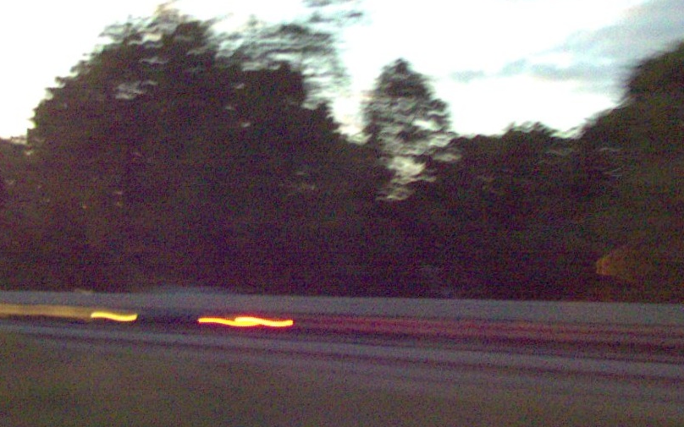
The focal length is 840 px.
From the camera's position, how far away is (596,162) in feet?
116

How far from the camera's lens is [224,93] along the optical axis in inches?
1015

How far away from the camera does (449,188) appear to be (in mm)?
33160

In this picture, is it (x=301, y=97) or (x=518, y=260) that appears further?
(x=518, y=260)

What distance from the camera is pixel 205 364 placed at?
959cm

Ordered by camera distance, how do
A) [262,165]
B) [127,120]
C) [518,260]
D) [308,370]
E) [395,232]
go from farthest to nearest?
[518,260]
[395,232]
[127,120]
[262,165]
[308,370]

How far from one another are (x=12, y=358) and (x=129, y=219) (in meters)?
17.1

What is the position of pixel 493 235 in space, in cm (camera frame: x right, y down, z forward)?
(561, 86, 3441)

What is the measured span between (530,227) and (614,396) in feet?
99.3

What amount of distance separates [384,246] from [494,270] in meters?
9.47

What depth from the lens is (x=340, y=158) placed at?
80.5 feet

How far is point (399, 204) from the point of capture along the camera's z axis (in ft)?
110

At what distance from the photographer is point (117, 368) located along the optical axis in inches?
349

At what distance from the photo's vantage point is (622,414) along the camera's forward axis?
7.43 metres

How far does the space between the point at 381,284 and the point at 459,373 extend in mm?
24303

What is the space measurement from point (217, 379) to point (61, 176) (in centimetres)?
1975

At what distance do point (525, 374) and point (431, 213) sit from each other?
78.9 feet

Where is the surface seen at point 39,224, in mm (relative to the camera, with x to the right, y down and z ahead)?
(-10746, 350, 28898)

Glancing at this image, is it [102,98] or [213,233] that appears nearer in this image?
[102,98]

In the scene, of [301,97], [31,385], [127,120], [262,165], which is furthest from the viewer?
[301,97]

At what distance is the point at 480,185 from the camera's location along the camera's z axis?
38.7m

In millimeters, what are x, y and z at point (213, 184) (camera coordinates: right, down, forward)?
(-3499, -790, 23091)

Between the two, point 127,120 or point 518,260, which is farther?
point 518,260
